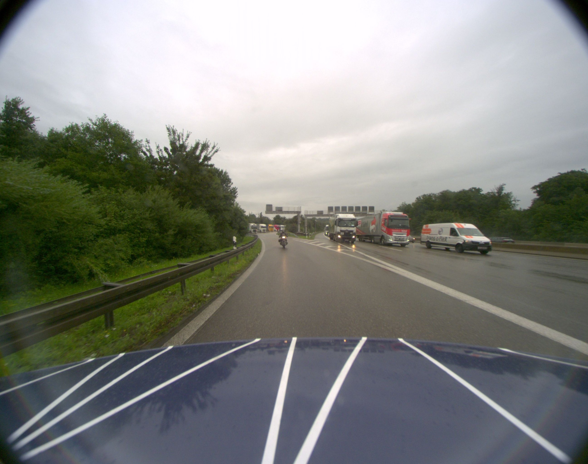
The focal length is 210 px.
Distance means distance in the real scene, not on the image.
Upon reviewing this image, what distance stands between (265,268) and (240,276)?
1993 millimetres

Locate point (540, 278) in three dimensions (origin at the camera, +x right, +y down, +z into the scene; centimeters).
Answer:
(867, 156, 729)

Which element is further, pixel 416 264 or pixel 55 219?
pixel 416 264

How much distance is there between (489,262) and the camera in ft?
36.6

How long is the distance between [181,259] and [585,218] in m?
94.1

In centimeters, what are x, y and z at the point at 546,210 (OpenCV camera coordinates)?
(7803, -733, 6400)

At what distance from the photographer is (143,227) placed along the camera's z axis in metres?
10.9

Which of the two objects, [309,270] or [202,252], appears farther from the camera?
[202,252]

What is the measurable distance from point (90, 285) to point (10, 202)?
3151 millimetres

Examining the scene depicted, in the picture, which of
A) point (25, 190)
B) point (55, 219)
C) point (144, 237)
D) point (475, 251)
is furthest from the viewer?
point (475, 251)

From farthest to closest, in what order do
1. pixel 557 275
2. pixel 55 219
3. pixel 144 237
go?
pixel 144 237, pixel 557 275, pixel 55 219

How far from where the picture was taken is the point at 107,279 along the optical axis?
729cm

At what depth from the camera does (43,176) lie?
21.1 ft

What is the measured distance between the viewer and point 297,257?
42.3 feet

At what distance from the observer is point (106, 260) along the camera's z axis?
7.37m

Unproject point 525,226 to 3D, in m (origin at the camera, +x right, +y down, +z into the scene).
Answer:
(81.58, -2.63, 73.06)

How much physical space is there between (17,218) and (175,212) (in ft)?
26.6

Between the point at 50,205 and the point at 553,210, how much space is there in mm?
101115

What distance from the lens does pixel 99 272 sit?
257 inches

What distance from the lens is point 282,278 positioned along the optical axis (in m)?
7.44

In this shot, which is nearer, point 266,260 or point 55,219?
point 55,219

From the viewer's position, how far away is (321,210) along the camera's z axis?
2360 inches

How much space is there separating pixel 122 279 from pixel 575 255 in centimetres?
2771
